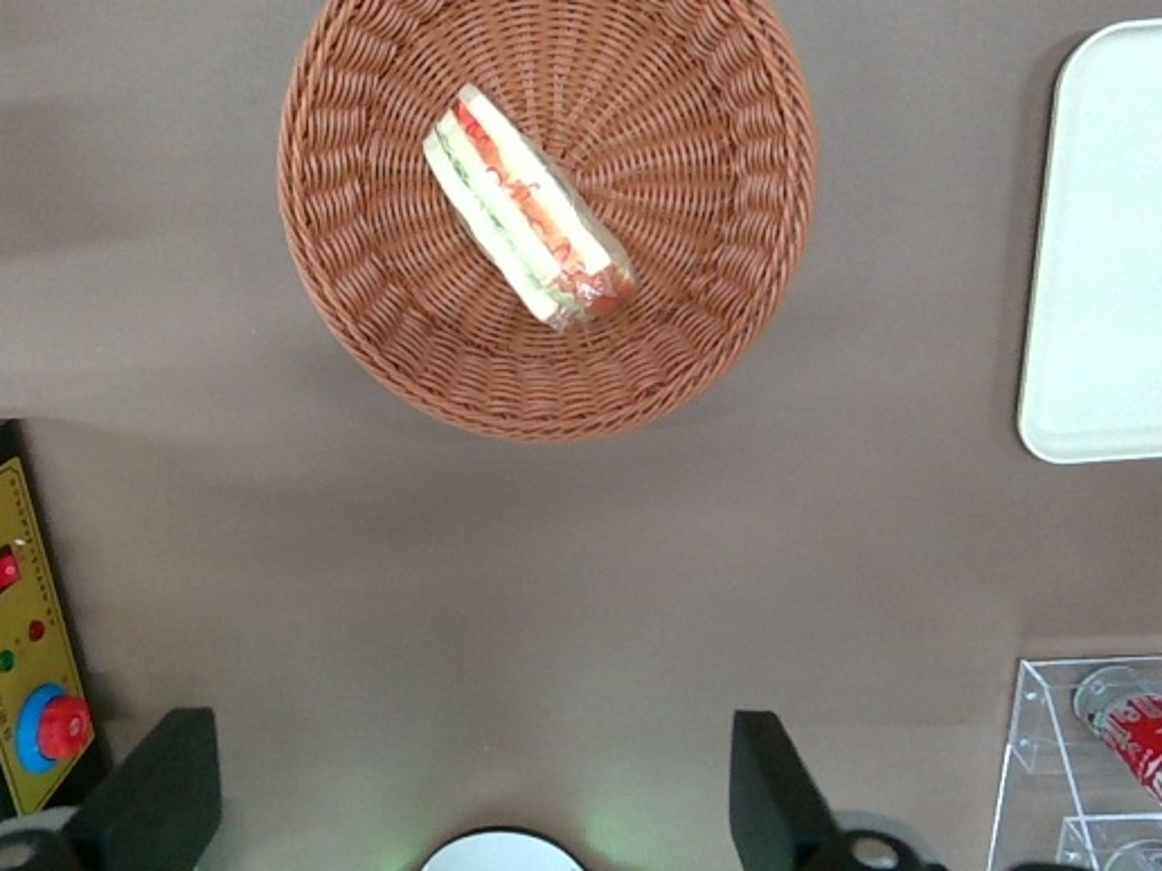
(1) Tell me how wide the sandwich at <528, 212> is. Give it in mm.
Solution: 52 mm
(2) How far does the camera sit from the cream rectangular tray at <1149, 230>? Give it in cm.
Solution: 52.9 cm
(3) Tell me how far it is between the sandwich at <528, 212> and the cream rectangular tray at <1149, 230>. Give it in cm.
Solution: 38.8 cm
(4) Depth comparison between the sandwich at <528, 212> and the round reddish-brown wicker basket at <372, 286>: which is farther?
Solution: the round reddish-brown wicker basket
